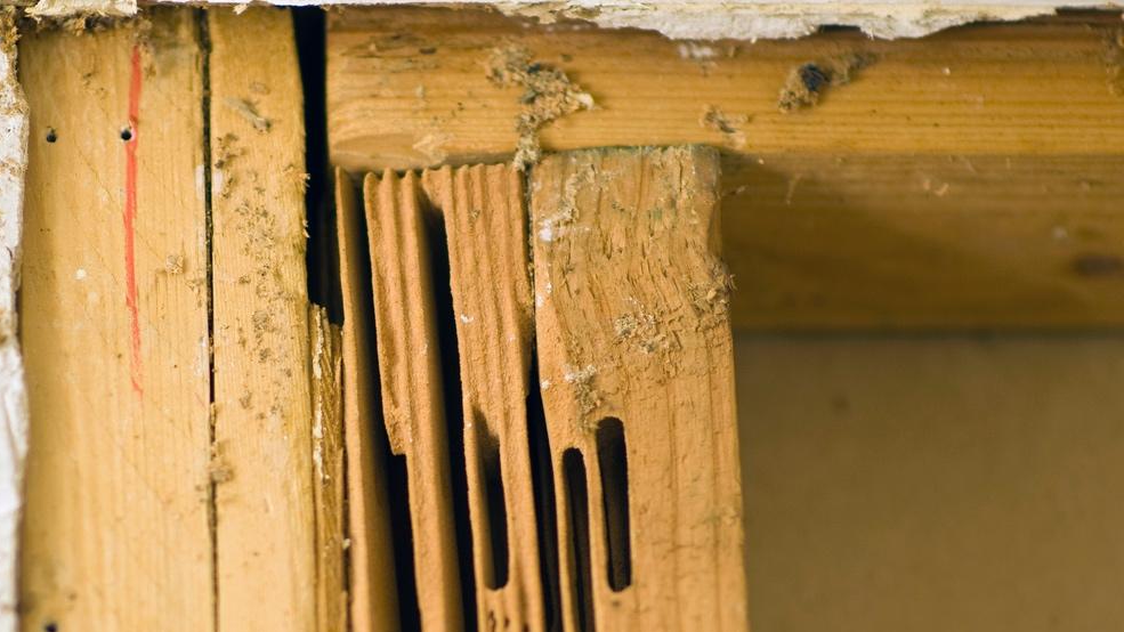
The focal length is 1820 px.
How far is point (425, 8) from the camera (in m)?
0.480
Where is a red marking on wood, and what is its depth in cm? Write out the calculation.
Position in the image: (130, 224)
Endpoints: (136, 46), (138, 394)
Size in the image = sqrt((138 - 136)^2 + (394 - 46)^2) = 348 px
Physical size: about 8.8 cm
Depth = focal length * physical size / size in the image = 1820 * 8.8 / 348 = 46.0 cm
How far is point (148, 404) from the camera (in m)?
0.456
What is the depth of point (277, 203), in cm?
46.9
